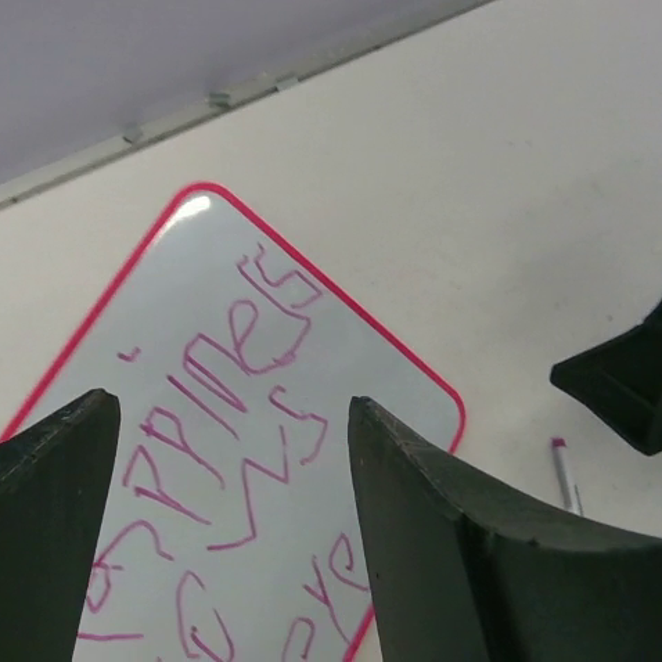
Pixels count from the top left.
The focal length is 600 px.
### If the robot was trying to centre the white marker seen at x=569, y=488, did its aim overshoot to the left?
Yes.

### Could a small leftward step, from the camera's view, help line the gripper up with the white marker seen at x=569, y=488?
No.

